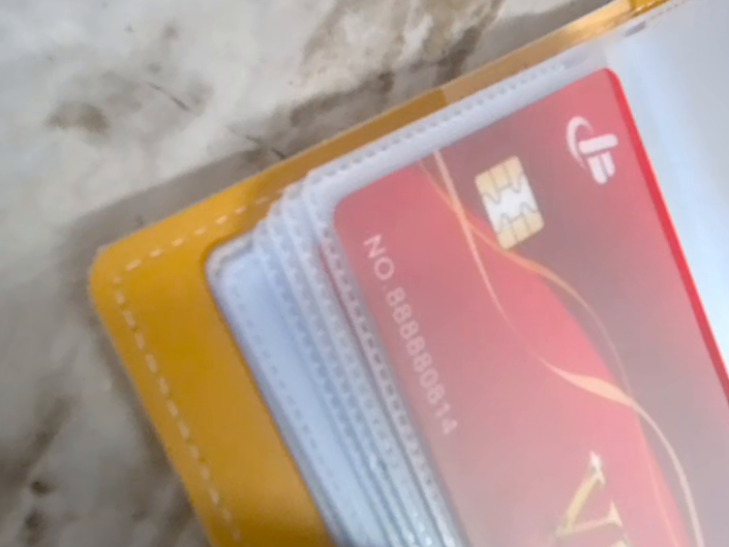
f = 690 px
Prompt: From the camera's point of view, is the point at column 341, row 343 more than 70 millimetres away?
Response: yes

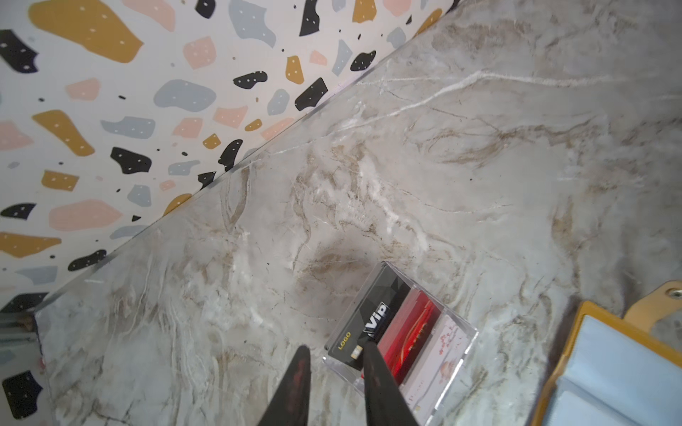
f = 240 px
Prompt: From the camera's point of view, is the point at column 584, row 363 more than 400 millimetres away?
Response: no

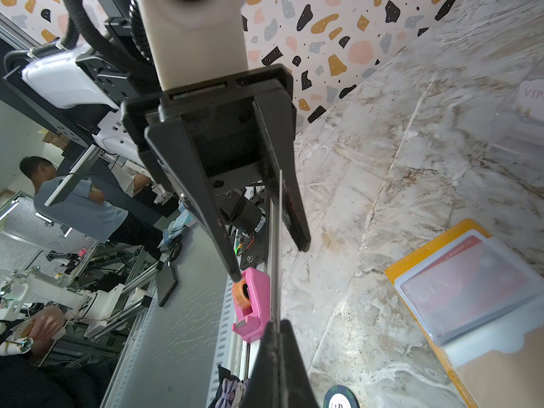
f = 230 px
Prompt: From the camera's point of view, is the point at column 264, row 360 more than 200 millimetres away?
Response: no

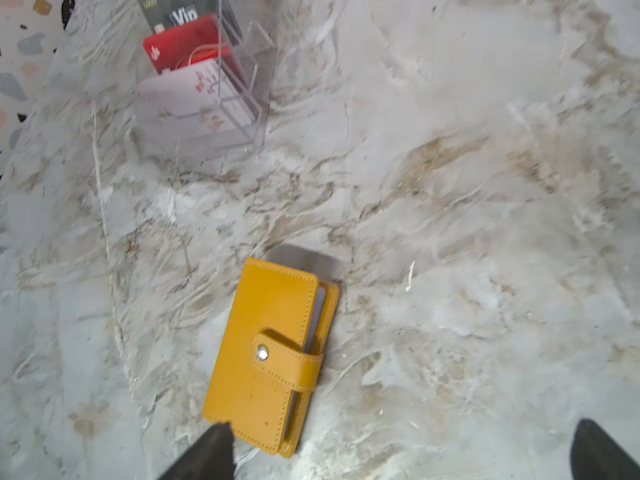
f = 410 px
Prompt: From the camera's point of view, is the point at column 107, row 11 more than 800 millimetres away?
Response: no

